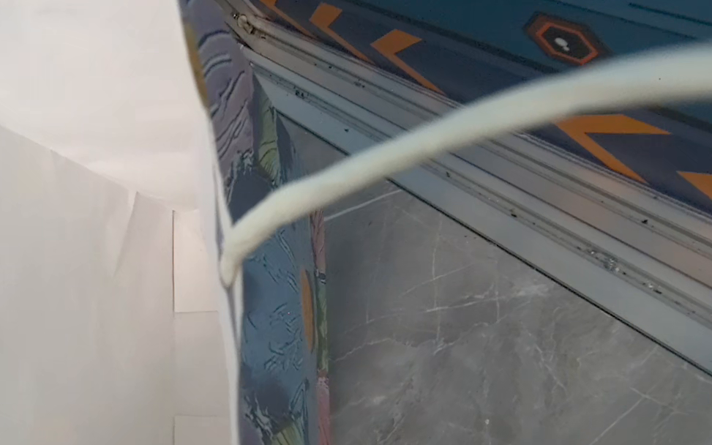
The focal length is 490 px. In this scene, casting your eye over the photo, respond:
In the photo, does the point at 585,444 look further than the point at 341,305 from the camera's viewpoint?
No

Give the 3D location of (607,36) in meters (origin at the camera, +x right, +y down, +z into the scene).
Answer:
(0.108, -0.077, 0.266)

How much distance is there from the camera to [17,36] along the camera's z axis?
117 mm

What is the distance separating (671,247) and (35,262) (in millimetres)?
378

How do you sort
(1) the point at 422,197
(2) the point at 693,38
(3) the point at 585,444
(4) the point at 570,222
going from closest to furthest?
(2) the point at 693,38
(3) the point at 585,444
(4) the point at 570,222
(1) the point at 422,197

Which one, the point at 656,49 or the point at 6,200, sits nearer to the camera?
the point at 6,200

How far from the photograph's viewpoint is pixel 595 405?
0.337m

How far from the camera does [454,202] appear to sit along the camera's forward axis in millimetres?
410

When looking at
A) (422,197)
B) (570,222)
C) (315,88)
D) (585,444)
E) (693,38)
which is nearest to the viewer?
(693,38)

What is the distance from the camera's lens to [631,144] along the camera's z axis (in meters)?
0.360

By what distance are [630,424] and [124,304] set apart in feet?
0.988

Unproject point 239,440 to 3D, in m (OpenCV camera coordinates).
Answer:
(-0.019, 0.034, 0.076)

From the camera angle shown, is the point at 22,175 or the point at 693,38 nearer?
the point at 22,175

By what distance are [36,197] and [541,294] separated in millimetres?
315

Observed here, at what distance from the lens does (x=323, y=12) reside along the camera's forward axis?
0.474 m

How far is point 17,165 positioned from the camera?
0.177 metres

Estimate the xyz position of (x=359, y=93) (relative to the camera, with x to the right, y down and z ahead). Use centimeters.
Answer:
(-0.3, -11.5, 50.2)

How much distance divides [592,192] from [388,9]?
0.626ft

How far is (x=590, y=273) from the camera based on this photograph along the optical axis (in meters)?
0.364

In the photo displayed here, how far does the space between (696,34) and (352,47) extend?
1.081 feet

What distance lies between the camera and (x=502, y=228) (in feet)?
1.286

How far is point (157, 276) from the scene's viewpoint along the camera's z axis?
0.914ft

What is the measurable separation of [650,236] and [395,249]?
161 millimetres
